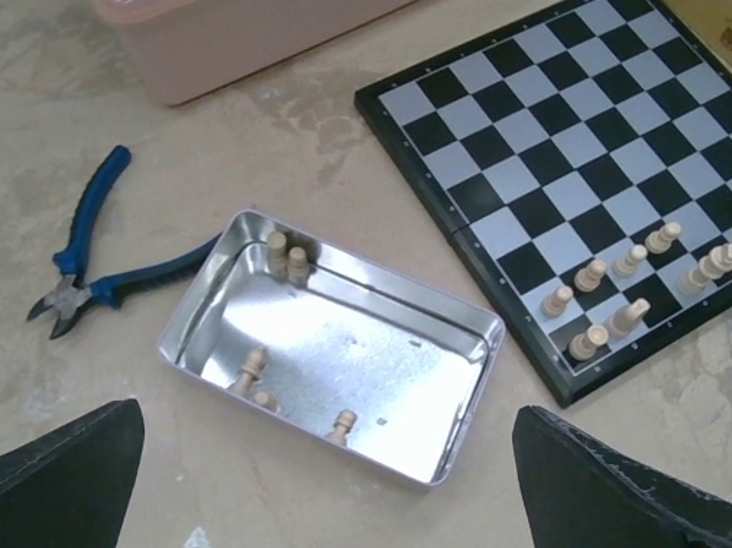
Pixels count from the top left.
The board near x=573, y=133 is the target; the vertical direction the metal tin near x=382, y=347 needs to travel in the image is up.
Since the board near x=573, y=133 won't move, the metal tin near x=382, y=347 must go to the right in the image to meet it.
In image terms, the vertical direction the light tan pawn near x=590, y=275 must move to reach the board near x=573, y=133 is up.
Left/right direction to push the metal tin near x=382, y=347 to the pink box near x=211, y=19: left.
